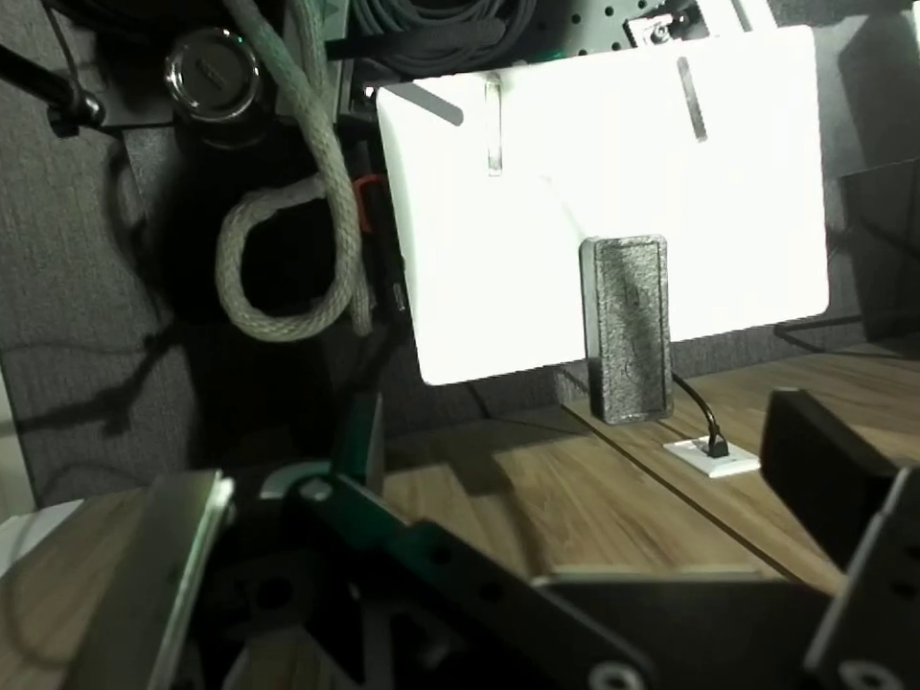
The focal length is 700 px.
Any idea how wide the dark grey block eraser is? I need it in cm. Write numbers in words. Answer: six centimetres
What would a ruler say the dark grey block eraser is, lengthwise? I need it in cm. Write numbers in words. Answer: thirteen centimetres
